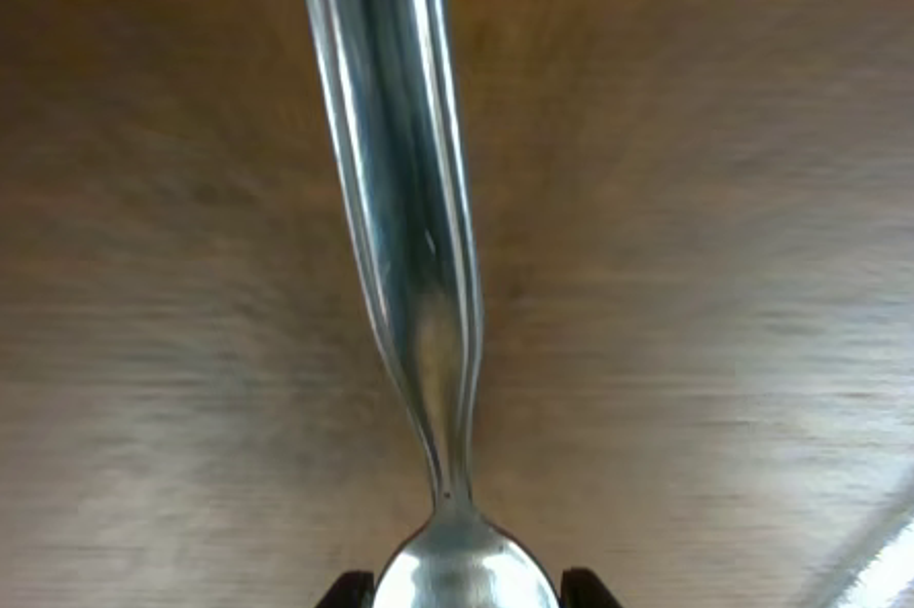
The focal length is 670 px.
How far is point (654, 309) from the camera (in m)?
0.095
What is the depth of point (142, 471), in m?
0.111
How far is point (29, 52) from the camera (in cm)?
7.8
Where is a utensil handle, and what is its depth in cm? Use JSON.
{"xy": [378, 35], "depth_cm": 7.6}
